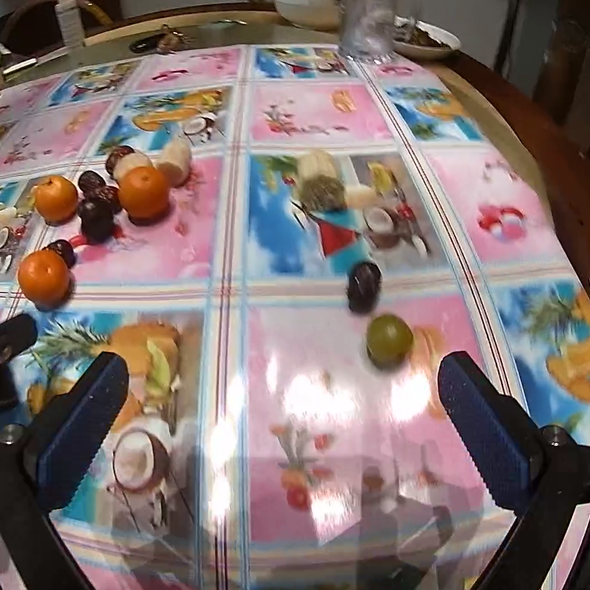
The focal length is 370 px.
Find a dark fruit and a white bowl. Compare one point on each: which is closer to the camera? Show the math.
Dark fruit: pixel (364, 276), depth: about 19.9 cm
White bowl: pixel (310, 5), depth: about 56.6 cm
Compare the depths: 19.9 < 56.6
Closer to the camera: dark fruit
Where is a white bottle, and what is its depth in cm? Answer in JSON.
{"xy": [67, 13], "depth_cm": 54.9}
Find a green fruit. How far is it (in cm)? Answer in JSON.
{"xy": [388, 333], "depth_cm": 17.4}
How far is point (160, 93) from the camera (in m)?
0.397
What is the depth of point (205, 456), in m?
0.152
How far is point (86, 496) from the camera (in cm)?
13.3
